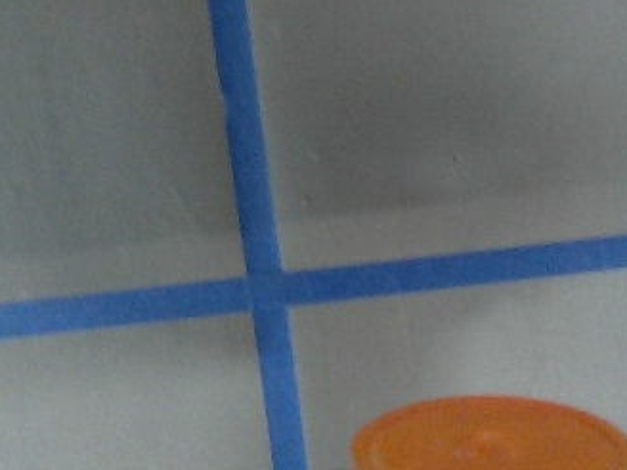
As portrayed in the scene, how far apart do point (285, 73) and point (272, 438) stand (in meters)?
0.103

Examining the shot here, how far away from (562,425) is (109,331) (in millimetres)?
142

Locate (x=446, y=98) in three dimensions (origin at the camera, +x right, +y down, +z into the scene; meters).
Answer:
(0.036, -0.037, 0.238)

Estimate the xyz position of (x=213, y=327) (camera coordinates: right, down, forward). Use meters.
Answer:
(-0.027, 0.025, 0.252)

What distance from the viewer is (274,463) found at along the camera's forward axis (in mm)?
259

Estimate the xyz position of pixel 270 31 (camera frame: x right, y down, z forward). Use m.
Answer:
(-0.011, -0.054, 0.237)

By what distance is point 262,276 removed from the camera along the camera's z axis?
0.249 metres

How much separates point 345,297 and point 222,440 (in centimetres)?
5.3

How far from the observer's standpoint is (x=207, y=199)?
245 millimetres

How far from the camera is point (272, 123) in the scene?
0.241 meters

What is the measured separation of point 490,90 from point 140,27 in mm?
94

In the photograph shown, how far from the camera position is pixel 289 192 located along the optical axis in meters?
0.244

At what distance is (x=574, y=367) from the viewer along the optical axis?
0.251 metres

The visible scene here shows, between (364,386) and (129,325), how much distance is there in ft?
0.220

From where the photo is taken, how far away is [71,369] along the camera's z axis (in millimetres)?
255

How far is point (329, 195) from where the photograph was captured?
0.801 feet

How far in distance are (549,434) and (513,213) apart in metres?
0.106

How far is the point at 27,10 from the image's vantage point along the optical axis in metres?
0.237
